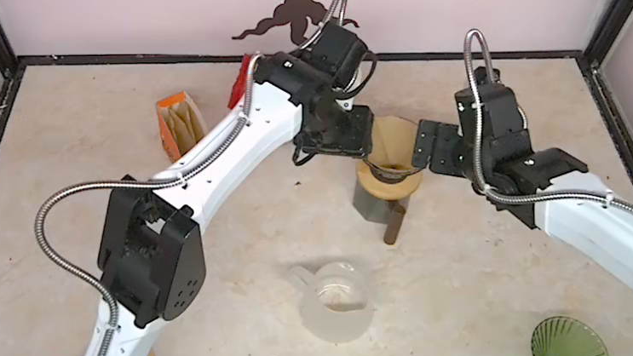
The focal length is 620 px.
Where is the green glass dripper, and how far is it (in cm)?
(568, 353), 84.4 cm
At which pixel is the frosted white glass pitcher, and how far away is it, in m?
(336, 303), 0.916 m
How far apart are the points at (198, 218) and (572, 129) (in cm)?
83.7
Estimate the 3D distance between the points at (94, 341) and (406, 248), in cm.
52.9
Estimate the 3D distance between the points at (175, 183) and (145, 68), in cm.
68.9
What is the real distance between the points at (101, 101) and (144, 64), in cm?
12.2
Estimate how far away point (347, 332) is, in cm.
88.4
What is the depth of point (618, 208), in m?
0.56
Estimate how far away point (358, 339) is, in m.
0.88
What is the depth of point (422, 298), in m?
0.92
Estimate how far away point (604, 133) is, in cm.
113.0
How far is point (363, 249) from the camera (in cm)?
97.3
